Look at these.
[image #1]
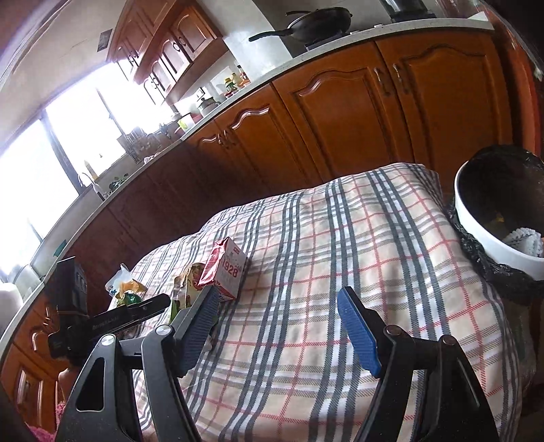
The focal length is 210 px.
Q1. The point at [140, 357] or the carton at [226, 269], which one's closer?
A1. The point at [140, 357].

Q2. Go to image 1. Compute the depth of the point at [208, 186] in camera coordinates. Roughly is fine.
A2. ~148 cm.

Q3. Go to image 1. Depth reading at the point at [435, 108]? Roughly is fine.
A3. ~45 cm.

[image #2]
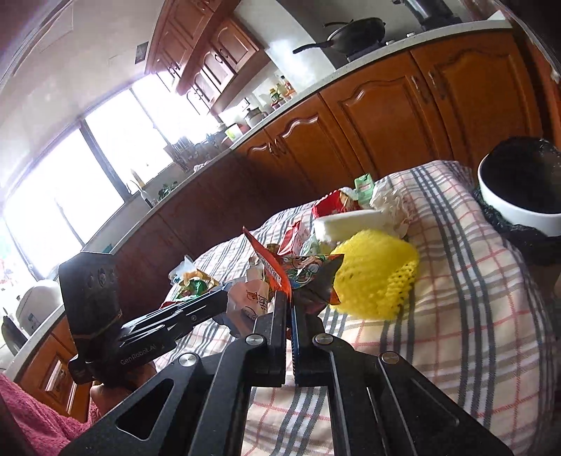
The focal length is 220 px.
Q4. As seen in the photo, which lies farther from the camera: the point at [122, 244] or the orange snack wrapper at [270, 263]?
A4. The point at [122, 244].

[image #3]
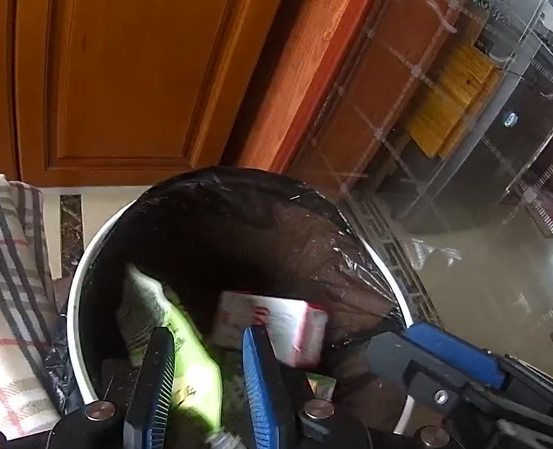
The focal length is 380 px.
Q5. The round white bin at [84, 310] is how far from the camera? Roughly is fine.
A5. ~16 cm.

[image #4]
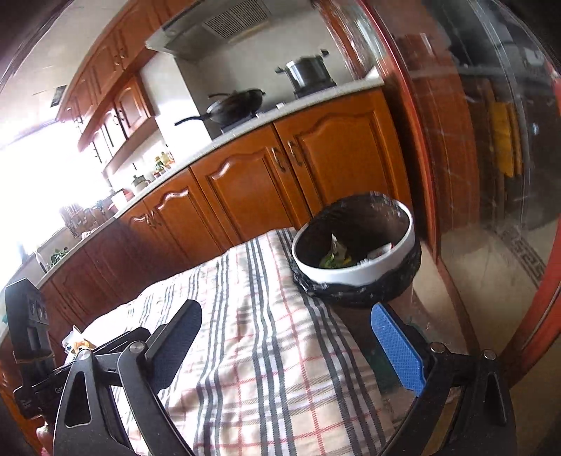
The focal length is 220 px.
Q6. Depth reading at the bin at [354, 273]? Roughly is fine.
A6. ~25 cm.

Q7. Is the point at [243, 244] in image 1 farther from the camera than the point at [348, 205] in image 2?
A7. Yes.

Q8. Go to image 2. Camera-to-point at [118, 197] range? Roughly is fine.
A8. ~151 cm.

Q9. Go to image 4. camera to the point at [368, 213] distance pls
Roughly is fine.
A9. ~39 cm.

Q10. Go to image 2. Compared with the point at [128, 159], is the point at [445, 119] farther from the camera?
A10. No.

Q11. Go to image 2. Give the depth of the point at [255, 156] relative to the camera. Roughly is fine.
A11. ~137 cm.

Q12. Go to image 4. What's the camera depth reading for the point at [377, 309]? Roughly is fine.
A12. ~10 cm.

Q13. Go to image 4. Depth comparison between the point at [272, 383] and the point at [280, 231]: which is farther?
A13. The point at [280, 231].

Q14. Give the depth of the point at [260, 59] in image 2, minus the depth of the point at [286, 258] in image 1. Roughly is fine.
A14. 85 cm.

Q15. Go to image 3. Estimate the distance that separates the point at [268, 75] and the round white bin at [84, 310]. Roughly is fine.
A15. ~68 cm.

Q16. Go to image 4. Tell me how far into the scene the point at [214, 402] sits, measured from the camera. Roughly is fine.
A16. ~18 cm.

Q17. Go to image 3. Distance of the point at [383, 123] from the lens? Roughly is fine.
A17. ~52 cm.

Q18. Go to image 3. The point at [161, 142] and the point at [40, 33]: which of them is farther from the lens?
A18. The point at [161, 142].

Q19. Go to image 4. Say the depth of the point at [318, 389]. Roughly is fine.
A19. ~16 cm.

